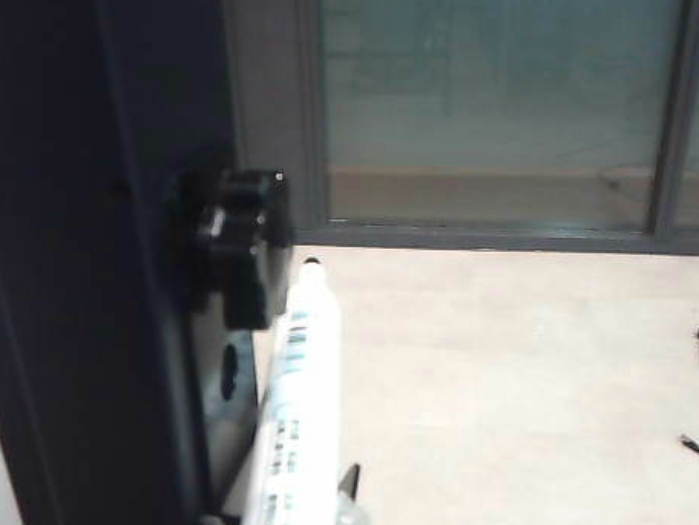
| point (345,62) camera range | 161.4 cm. |
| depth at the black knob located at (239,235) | 8.9 cm. |
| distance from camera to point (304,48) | 158.6 cm. |
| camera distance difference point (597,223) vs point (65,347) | 173.5 cm. |
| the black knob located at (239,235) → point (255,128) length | 161.6 cm. |
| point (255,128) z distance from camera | 166.0 cm. |
